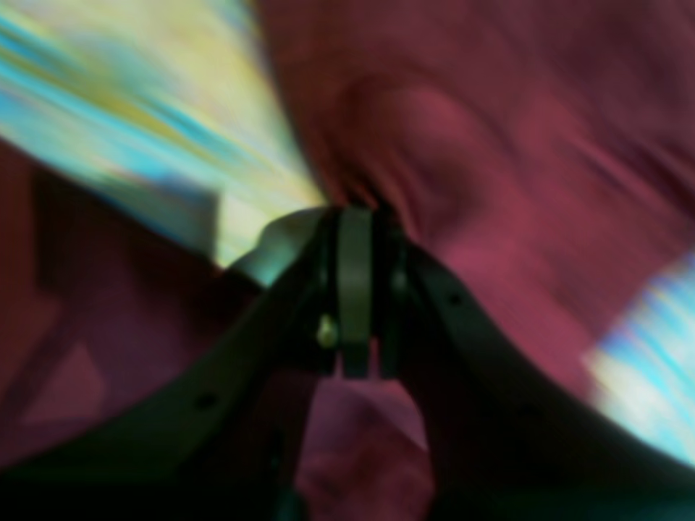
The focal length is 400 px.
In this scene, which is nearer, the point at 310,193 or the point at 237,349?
the point at 237,349

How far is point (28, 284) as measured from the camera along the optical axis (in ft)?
0.372

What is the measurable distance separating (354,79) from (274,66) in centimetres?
2.5

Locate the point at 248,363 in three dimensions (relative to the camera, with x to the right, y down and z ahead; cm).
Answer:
(-1.6, 1.7, 6.4)

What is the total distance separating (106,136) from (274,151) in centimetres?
4.6

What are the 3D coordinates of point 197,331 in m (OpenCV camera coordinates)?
(-0.049, 0.023, 0.131)

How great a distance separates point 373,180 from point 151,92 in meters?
0.069

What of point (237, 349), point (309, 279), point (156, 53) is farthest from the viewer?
point (156, 53)

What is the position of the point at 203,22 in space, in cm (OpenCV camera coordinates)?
(-4.1, -6.9, 11.5)

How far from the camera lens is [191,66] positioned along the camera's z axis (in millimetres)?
117

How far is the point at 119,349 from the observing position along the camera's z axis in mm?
125

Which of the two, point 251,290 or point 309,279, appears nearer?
point 309,279

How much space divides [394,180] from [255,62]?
0.056 metres

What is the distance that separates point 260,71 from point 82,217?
6.7 centimetres

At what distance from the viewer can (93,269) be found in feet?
0.389

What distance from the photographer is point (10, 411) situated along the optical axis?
11.5 centimetres

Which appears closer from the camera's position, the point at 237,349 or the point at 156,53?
the point at 237,349

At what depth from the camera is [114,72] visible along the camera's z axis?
11.0cm

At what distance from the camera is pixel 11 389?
116mm

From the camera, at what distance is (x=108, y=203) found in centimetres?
11.6

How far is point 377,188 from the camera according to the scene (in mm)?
128

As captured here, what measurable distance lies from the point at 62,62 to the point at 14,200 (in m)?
0.039

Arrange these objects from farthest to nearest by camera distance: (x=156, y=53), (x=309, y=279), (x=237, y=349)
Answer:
(x=156, y=53) > (x=309, y=279) > (x=237, y=349)
